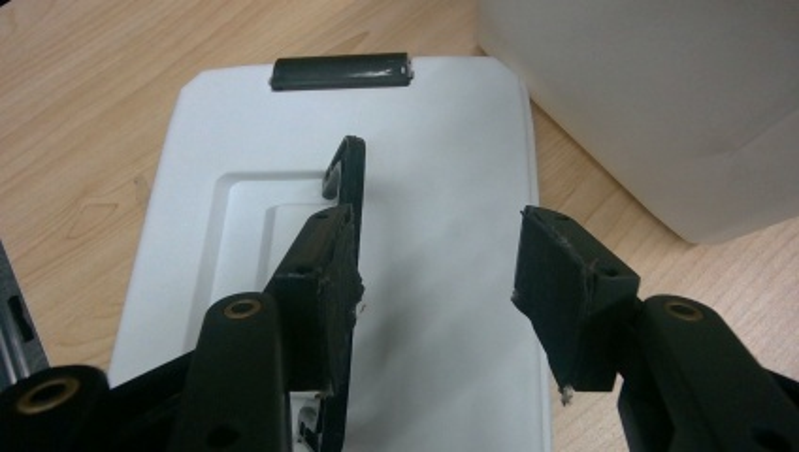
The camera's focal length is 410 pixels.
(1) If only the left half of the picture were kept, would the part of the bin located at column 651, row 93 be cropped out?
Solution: yes
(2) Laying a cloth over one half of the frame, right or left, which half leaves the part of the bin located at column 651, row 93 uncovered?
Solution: left
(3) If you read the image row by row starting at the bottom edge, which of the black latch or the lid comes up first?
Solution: the lid
